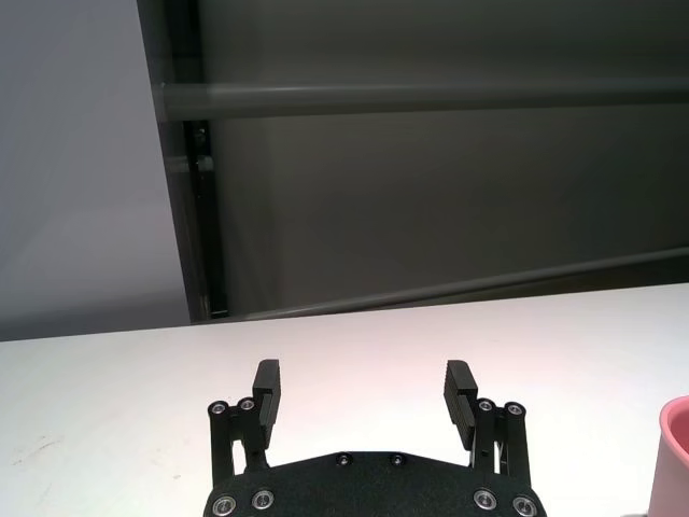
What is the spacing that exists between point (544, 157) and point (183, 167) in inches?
31.33

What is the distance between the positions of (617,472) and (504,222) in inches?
32.19

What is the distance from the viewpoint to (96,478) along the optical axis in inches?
10.21

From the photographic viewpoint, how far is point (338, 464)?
113 millimetres

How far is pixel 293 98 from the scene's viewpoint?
589 millimetres

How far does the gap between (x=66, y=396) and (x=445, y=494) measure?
34.3 centimetres

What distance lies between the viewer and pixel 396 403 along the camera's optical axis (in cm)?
32.1

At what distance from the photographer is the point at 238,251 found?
2.877 ft

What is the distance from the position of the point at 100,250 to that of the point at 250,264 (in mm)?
439

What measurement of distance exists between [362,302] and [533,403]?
1.486ft

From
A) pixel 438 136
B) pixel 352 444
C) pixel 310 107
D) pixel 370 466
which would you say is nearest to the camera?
pixel 370 466

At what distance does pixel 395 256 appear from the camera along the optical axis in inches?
37.79

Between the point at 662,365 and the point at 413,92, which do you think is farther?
the point at 413,92

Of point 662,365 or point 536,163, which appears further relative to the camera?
point 536,163

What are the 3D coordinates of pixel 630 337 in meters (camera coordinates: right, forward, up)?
(0.277, 0.399, -0.076)

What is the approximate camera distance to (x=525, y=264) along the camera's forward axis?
1077 mm

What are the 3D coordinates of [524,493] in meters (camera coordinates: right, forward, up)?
(0.044, 0.100, -0.056)

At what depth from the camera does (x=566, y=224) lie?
1.070 metres

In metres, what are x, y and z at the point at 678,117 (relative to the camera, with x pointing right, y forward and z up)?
(0.855, 1.058, 0.354)

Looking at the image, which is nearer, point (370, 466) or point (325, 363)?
point (370, 466)

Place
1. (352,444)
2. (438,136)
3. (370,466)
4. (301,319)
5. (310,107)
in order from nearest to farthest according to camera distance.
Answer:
(370,466), (352,444), (301,319), (310,107), (438,136)

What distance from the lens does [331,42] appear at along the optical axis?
781mm

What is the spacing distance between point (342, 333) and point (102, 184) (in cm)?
29.0
